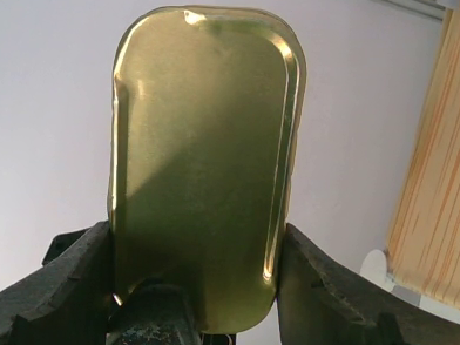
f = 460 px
How wide is the gold tin at (207, 100), so I know how far to open the claw, in m?
Answer: 0.047
depth of the gold tin at (207, 100)
Answer in m.
Answer: 0.115
Can u tell how long the gold tin at (207, 100) is
Answer in m.
Answer: 0.086
